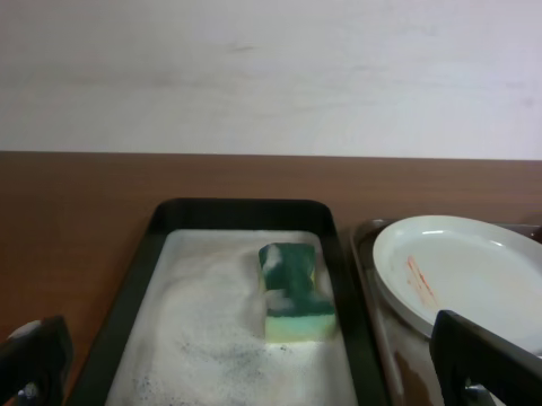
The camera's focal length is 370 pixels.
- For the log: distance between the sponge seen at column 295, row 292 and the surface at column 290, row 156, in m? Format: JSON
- {"value_m": 0.362}
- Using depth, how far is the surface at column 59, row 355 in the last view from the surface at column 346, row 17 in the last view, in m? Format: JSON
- {"value_m": 0.560}
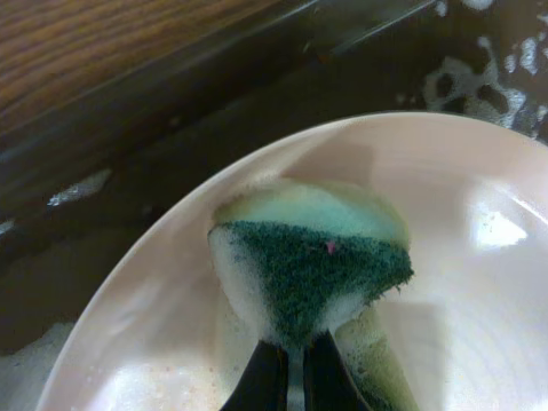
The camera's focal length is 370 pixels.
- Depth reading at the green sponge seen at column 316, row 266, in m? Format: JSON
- {"value_m": 0.088}
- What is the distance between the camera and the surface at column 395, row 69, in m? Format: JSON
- {"value_m": 0.115}
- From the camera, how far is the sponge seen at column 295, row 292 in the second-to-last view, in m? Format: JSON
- {"value_m": 0.301}
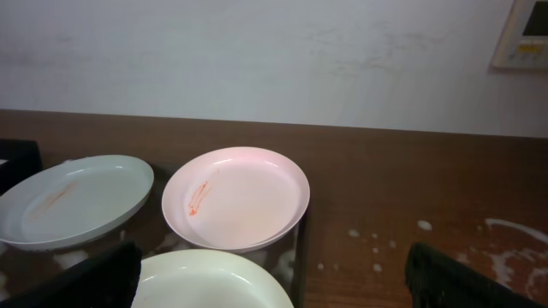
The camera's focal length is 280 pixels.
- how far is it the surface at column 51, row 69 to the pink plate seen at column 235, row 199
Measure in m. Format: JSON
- {"value_m": 0.589}
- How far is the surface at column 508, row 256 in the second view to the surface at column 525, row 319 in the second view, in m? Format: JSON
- {"value_m": 0.022}
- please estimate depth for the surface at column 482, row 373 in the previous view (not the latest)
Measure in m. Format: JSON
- {"value_m": 0.116}
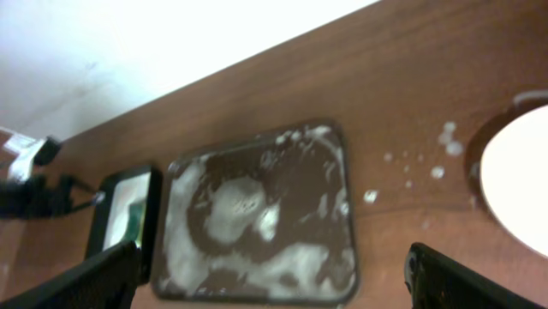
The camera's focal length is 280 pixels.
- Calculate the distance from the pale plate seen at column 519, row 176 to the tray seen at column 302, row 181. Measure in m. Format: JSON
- {"value_m": 0.288}
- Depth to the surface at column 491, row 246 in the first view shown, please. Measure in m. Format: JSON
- {"value_m": 0.406}
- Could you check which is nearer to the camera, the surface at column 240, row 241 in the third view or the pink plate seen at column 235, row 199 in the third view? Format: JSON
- {"value": "surface at column 240, row 241 in the third view"}
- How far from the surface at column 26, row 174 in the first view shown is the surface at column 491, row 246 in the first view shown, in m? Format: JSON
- {"value_m": 0.644}
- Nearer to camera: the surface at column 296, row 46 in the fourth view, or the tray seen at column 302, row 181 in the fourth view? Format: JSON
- {"value": "tray seen at column 302, row 181 in the fourth view"}
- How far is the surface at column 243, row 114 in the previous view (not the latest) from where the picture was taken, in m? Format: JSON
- {"value_m": 0.631}
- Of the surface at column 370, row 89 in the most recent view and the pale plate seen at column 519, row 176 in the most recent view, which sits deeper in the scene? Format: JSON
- {"value": "surface at column 370, row 89 in the most recent view"}
